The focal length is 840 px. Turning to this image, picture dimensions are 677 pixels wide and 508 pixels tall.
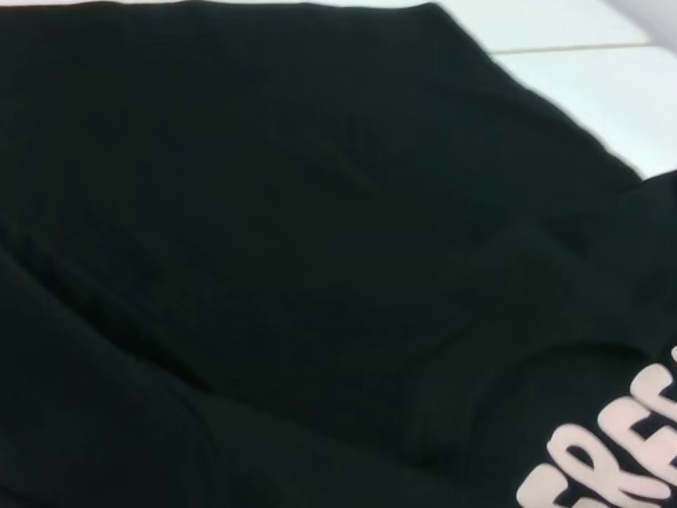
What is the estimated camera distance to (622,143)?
0.650 meters

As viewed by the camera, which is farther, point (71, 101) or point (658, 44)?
point (658, 44)

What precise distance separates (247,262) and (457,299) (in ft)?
0.325

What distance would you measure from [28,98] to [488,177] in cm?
24.4

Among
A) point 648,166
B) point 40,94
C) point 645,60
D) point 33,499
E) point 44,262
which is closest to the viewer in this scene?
point 33,499

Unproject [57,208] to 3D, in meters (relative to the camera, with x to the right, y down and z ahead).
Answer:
(-0.110, -0.018, 0.331)

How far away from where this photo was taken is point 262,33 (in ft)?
1.624

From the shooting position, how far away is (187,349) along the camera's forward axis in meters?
0.305

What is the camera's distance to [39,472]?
0.246 meters

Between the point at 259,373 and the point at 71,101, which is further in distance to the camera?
the point at 71,101

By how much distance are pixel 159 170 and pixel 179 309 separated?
3.22 inches

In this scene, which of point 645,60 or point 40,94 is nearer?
point 40,94

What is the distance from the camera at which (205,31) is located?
472 mm

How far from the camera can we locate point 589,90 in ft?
2.330

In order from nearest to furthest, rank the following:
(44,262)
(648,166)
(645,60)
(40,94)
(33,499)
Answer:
(33,499), (44,262), (40,94), (648,166), (645,60)

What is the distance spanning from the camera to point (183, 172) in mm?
377

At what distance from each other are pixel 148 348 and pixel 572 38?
61.2 cm

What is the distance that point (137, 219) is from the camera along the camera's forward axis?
1.129 ft

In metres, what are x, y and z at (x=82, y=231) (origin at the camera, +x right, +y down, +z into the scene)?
(-0.099, -0.009, 0.327)

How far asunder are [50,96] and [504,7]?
506mm

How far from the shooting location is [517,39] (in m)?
0.728

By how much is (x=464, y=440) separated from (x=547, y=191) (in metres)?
0.210

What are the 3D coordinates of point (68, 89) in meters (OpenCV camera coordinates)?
(-0.124, -0.076, 0.388)
